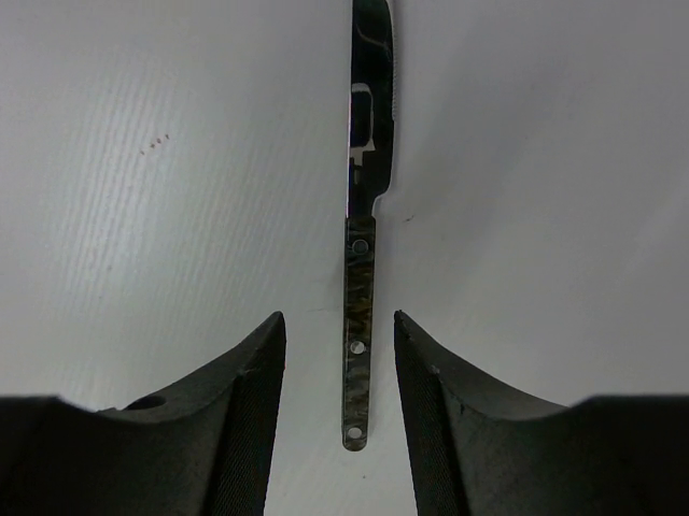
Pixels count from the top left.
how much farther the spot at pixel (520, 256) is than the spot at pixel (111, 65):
2.8 cm
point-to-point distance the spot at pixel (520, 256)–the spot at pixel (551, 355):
5.5 cm
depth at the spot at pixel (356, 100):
16.0 cm
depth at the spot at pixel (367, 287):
18.1 cm
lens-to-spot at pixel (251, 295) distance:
18.6 cm
